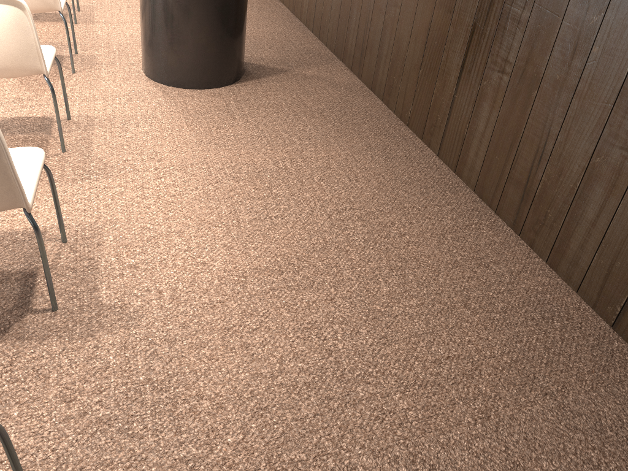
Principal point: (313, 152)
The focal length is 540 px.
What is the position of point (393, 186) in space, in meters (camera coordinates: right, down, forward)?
(0.47, 0.20, 3.16)

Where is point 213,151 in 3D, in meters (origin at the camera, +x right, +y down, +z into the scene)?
(-0.61, 0.00, 3.27)

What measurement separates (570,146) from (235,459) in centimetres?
194

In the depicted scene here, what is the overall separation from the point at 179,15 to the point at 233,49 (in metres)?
0.49

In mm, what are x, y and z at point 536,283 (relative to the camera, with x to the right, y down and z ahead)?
(1058, 624, 2558)

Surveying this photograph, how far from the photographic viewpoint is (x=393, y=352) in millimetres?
2096

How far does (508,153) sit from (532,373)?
3.94 ft

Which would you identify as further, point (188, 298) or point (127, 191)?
point (127, 191)

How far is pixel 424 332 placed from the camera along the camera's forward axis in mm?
2205

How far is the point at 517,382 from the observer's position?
6.71 feet

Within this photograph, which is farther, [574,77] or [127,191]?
[127,191]

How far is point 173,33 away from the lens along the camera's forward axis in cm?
382

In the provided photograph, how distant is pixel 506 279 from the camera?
2.56 m

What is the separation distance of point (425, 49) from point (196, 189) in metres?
1.80

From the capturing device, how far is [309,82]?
4420mm

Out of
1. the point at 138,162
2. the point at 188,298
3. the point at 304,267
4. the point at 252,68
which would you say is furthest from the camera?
the point at 252,68

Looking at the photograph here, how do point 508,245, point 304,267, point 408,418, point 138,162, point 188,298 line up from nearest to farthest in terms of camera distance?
point 408,418
point 188,298
point 304,267
point 508,245
point 138,162

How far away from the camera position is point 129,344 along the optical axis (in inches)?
78.0

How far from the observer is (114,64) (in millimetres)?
4255

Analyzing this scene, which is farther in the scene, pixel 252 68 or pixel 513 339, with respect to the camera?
pixel 252 68

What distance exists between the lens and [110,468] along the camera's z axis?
159 cm

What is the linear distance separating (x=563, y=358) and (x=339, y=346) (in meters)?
0.92

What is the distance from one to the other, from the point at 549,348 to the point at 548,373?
13cm
